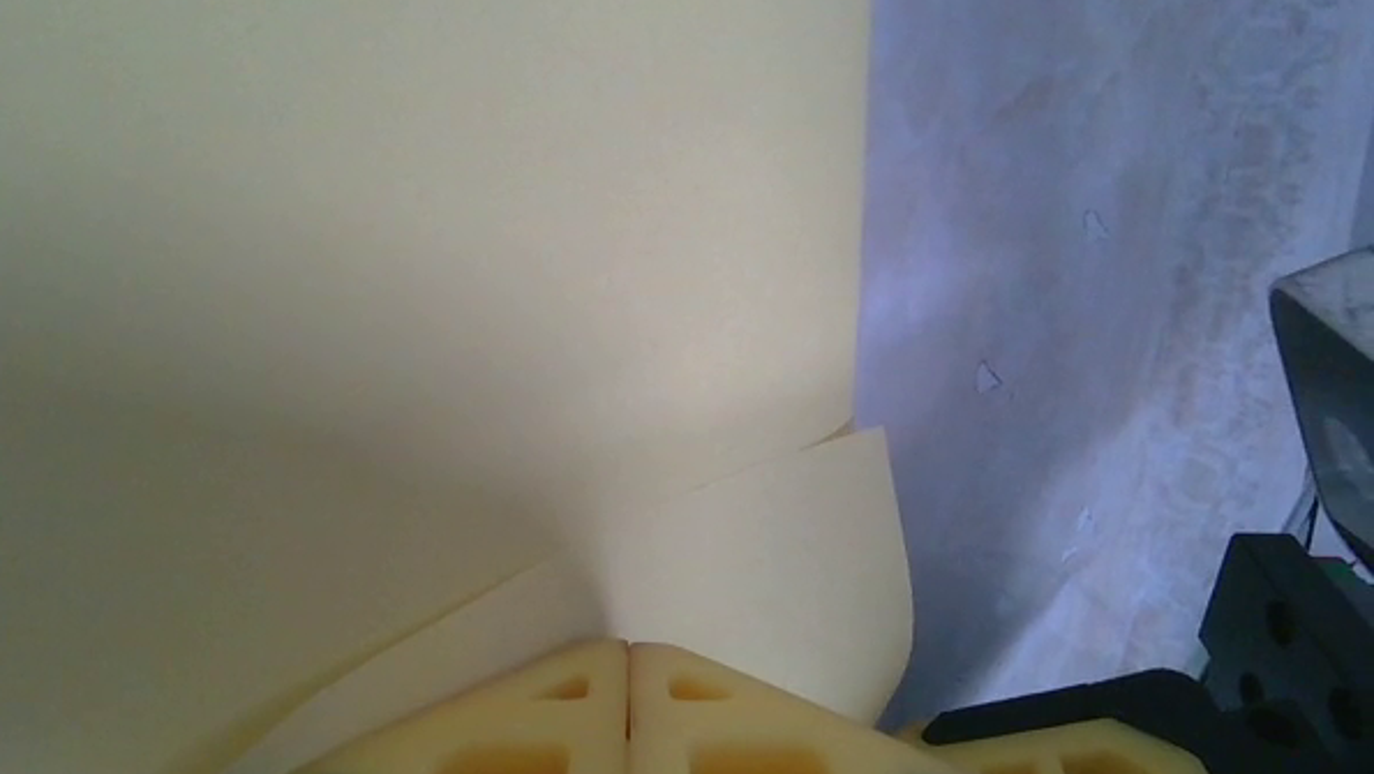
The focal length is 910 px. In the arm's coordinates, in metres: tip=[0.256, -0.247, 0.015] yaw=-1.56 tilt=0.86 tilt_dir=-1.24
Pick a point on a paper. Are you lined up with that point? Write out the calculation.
Paper: at (359, 262)
Where the gripper would land if it went straight down: (605, 679)
Offset right in the image ≈ -0.027 m
Offset up in the image ≈ 0.046 m
Image right, in the arm's axes = (cos(yaw), sin(yaw)) = (cos(-1.56), sin(-1.56)) = (0.011, -1.000)
Image up, in the arm's axes = (-sin(yaw), cos(yaw)) = (1.000, 0.011)
Move = offset right × image right + offset up × image up = -0.027 × (0.011, -1.000) + 0.046 × (1.000, 0.011) = (0.046, 0.028) m
New position = tip + move = (0.256, -0.247) + (0.046, 0.028) = (0.302, -0.219) m
Distance to move = √(0.046² + 0.028²) = 0.054 m
Lined up (within 0.02 m)? 0.054 ≥ 0.02, so no
